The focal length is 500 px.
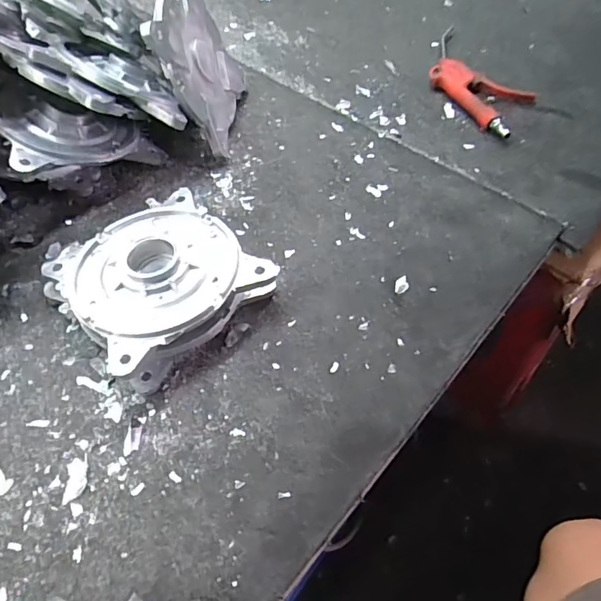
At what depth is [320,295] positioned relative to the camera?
444 millimetres

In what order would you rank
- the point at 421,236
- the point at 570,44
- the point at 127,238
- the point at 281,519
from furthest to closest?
the point at 570,44 → the point at 421,236 → the point at 127,238 → the point at 281,519

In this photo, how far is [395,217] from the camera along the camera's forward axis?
49.5 cm

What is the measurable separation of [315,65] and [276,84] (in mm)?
65

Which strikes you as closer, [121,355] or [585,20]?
[121,355]

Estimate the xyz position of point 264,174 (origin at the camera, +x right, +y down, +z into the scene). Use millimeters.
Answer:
(-38, -133, 529)

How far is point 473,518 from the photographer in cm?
94.5

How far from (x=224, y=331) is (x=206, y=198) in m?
0.159

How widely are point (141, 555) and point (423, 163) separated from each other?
44.5 centimetres

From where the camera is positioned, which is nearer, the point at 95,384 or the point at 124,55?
the point at 95,384

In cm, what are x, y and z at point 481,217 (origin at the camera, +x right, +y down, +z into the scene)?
(17.6, -8.1, 49.0)

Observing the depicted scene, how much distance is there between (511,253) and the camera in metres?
0.466

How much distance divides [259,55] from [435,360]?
0.471m

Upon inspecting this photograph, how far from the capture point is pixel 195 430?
14.67 inches

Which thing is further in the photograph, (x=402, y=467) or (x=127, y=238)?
(x=402, y=467)

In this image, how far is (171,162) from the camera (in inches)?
20.98

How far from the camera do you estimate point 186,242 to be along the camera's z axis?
422 millimetres

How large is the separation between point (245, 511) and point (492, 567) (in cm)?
77.9

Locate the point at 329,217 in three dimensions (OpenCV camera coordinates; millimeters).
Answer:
(28, -82, 495)

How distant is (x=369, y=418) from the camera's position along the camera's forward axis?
380 millimetres

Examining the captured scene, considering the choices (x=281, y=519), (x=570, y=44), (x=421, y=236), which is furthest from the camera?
(x=570, y=44)

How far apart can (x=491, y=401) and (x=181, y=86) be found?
742 mm

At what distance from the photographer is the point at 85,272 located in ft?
1.345
